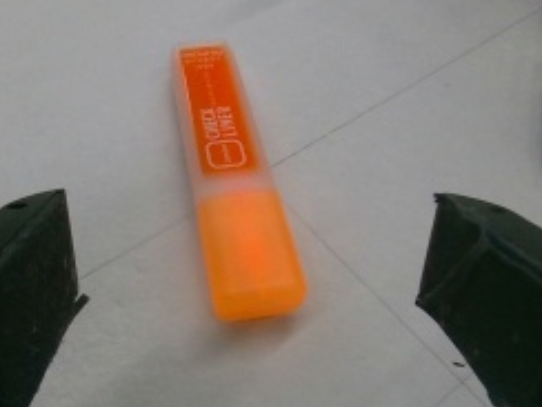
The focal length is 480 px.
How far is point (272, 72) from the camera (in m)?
0.198
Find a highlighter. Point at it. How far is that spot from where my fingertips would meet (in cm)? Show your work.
Where the fingertips would meet: pixel (239, 246), depth ≈ 10.8 cm
Highlighter: pixel (243, 190), depth ≈ 14.6 cm
Forward = object depth - fingertip depth = 14.6 - 10.8 = 3.8 cm
Right of the fingertips ≈ 0.3 cm
Down from the fingertips ≈ -1.9 cm
Straight-line distance = sqrt(forward^2 + right^2 + down^2) = sqrt(3.8^2 + 0.3^2 + (-1.9)^2) = 4.3 cm
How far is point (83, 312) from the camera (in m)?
0.144
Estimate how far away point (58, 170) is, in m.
0.170
